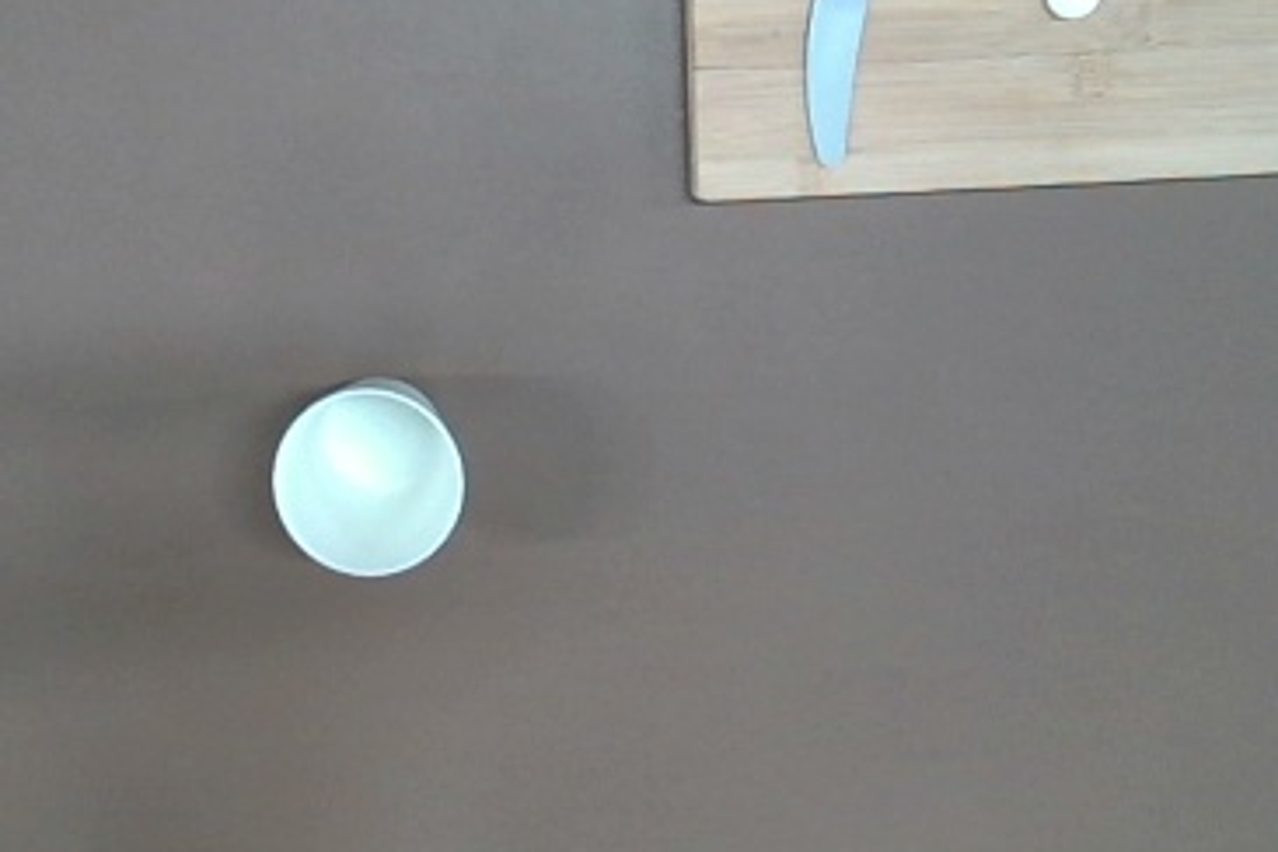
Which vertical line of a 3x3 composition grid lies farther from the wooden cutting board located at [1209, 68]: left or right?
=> Left.
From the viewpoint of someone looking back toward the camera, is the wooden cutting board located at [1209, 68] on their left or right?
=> Left.
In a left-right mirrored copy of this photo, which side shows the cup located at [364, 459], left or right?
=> Right.
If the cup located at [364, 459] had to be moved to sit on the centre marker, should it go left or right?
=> Right.
